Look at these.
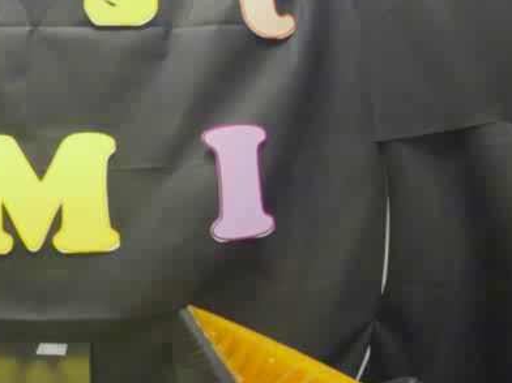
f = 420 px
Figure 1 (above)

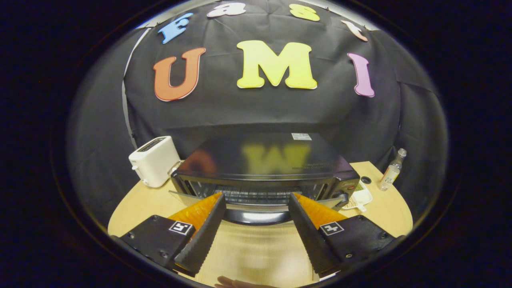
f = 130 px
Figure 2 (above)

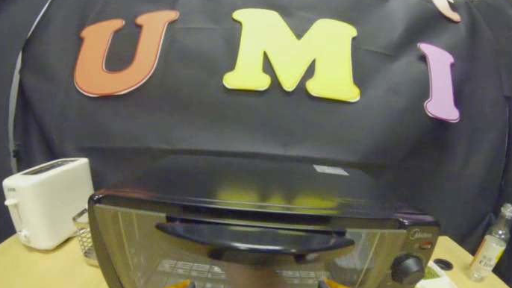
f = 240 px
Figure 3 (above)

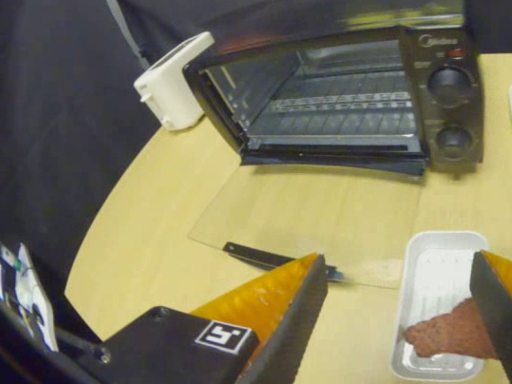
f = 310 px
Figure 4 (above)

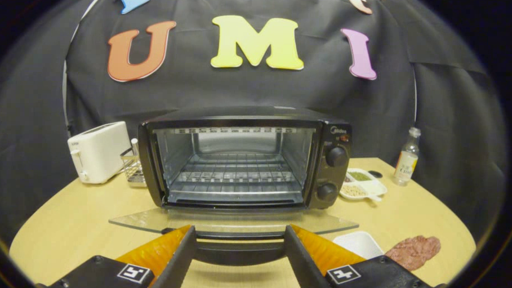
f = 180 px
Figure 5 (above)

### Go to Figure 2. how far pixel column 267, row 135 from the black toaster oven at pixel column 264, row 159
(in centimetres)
14.0 centimeters

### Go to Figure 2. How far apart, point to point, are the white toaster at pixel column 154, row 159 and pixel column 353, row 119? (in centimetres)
92.7 centimeters

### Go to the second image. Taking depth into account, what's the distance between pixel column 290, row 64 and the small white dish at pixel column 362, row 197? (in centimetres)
66.7 centimeters

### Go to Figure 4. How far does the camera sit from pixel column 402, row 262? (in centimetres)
27.1 centimeters

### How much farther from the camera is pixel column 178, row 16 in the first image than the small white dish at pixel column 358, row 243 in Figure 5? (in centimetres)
80.1 centimeters

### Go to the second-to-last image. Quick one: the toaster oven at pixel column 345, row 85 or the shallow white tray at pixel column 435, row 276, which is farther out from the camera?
The toaster oven

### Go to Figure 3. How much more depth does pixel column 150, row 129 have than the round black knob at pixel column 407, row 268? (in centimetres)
41.0 centimeters

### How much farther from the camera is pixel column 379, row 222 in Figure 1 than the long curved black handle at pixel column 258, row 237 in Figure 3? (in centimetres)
94.6 centimeters

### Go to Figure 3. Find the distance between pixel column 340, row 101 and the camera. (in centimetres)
58.7 centimeters

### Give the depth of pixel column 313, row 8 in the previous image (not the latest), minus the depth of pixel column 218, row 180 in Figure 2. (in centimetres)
13.5 centimeters

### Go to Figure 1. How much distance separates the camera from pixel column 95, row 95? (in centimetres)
89.2 centimeters

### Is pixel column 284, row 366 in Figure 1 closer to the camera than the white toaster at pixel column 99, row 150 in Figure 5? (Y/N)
Y

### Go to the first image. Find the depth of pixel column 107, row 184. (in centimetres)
88.9 centimeters

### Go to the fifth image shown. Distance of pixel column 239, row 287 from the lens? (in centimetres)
15.3 centimeters

